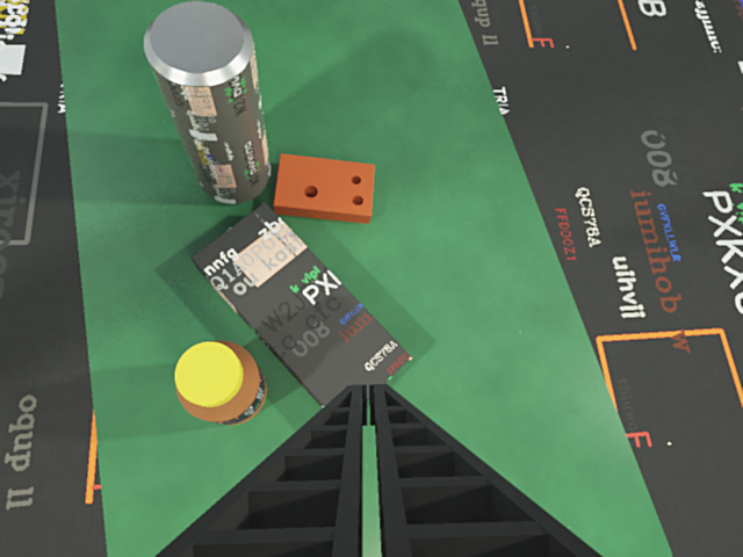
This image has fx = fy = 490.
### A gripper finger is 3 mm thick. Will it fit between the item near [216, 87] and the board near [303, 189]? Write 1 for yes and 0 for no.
1

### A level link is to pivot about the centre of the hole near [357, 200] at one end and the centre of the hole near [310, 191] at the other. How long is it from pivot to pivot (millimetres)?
about 35 mm

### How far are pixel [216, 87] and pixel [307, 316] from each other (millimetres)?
about 145 mm

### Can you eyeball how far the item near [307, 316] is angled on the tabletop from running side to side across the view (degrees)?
about 46 degrees

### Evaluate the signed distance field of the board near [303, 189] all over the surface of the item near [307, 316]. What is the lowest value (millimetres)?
about 5 mm

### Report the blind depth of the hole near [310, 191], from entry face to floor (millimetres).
about 11 mm

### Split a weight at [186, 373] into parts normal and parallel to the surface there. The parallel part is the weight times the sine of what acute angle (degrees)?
about 0 degrees

